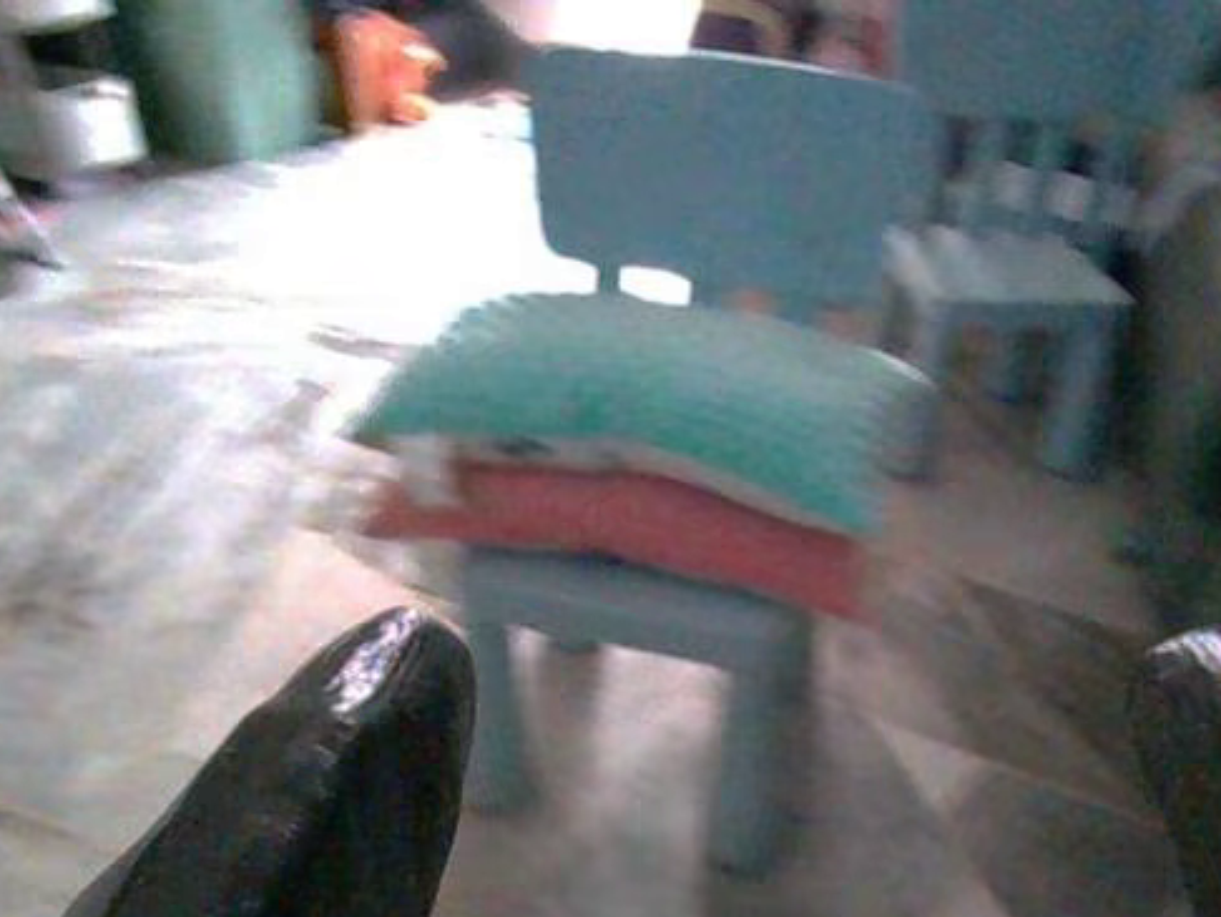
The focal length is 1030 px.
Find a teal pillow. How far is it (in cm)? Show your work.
Location: (767, 413)
Edge pixels: (427, 351), (885, 440)
Apparent span = sqrt((885 - 427)**2 + (440 - 351)**2) = 467 px
Actual span ~ 39.1 cm
Depth = focal length * actual span / apparent span = 1030 * 39.1 / 467 = 86.2 cm
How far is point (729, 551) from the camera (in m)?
0.84
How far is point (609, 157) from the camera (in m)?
0.94
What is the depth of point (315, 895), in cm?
6.6
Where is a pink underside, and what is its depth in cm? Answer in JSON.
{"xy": [684, 528], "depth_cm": 84.4}
